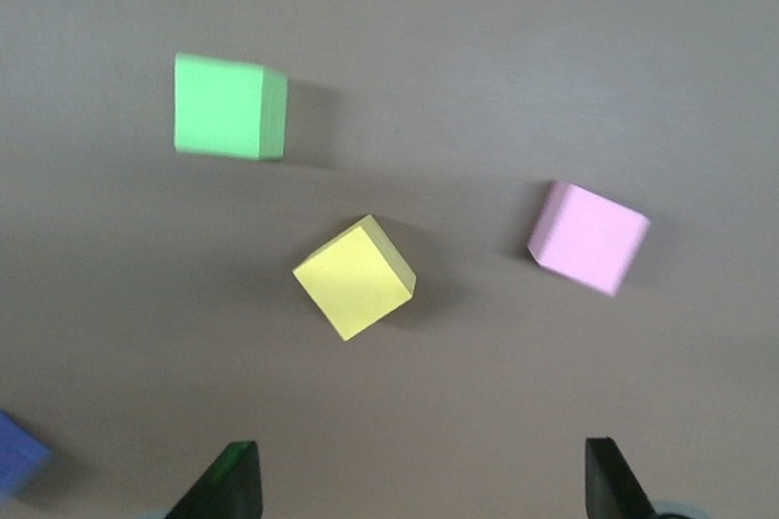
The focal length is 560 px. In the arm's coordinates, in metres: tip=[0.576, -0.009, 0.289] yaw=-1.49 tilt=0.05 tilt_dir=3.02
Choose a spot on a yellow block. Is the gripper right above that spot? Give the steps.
Yellow block: pixel (358, 278)
Spot straight below the gripper: (447, 258)
Gap right in the picture ≈ -0.062 m
Gap up in the picture ≈ -0.001 m
Picture right, in the arm's axes = (cos(yaw), sin(yaw)) = (cos(-1.49), sin(-1.49)) = (0.081, -0.997)
Picture up, in the arm's axes = (-sin(yaw), cos(yaw)) = (0.997, 0.081)
Move = gap right * picture right + gap up * picture up = -0.062 * (0.081, -0.997) + (-0.001) * (0.997, 0.081) = (-0.006, 0.062) m
Target = tip + move = (0.576, -0.009) + (-0.006, 0.062) = (0.570, 0.053) m
Distance to move = sqrt((-0.006)^2 + 0.062^2) = 0.062 m
Lined up (within 0.02 m)? 0.062 >= 0.02, so no
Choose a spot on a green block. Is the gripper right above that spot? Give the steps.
Green block: pixel (230, 103)
Spot straight below the gripper: (447, 258)
Gap right in the picture ≈ -0.142 m
Gap up in the picture ≈ 0.120 m
Picture right, in the arm's axes = (cos(yaw), sin(yaw)) = (cos(-1.49), sin(-1.49)) = (0.081, -0.997)
Picture up, in the arm's axes = (-sin(yaw), cos(yaw)) = (0.997, 0.081)
Move = gap right * picture right + gap up * picture up = -0.142 * (0.081, -0.997) + 0.120 * (0.997, 0.081) = (0.108, 0.151) m
Target = tip + move = (0.576, -0.009) + (0.108, 0.151) = (0.684, 0.142) m
Distance to move = sqrt(0.108^2 + 0.151^2) = 0.186 m
Lined up (within 0.02 m)? 0.186 >= 0.02, so no
